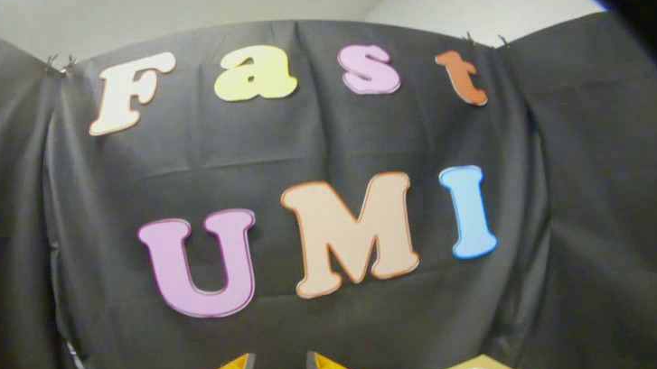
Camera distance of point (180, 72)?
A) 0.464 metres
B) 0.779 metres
B)

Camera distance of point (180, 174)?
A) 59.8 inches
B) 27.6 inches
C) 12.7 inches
B)

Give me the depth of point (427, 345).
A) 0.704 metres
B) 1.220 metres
A)

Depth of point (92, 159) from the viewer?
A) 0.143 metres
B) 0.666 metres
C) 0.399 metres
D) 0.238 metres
B)

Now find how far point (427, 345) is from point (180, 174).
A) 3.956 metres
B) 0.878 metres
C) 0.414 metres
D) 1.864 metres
B)

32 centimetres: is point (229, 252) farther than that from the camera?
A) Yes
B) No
A)

